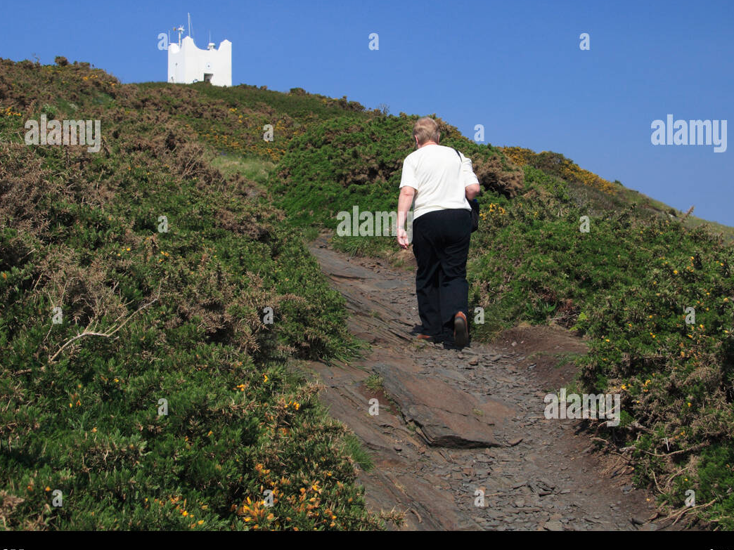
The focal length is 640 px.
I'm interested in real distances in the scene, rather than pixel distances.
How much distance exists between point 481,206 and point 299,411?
399 inches

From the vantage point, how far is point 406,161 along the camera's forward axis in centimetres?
813

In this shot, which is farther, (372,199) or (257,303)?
(372,199)

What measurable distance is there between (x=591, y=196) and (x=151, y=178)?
75.3 feet

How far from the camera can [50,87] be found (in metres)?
27.2

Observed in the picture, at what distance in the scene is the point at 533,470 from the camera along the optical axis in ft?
19.6

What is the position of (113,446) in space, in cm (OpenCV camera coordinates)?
(-146, 99, 373)

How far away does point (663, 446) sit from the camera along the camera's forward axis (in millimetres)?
5547

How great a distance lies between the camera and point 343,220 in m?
15.7

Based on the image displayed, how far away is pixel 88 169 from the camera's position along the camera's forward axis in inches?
346

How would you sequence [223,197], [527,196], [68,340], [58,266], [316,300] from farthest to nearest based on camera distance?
[527,196] → [223,197] → [316,300] → [58,266] → [68,340]

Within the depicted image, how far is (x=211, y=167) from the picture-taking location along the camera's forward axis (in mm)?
13258

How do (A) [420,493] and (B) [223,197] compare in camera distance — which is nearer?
(A) [420,493]

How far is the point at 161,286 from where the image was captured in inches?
242

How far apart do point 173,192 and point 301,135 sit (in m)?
12.0

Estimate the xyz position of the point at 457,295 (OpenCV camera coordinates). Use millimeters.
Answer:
(1186, 266, 8356)

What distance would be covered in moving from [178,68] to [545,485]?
7448 cm

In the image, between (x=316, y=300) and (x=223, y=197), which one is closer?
(x=316, y=300)

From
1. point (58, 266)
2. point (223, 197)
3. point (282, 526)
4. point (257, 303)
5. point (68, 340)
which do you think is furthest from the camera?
point (223, 197)

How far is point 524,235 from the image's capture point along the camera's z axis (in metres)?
11.4

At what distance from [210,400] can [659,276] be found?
5569 millimetres

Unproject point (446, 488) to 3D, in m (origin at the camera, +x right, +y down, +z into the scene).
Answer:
(0.67, 1.81, 5.46)
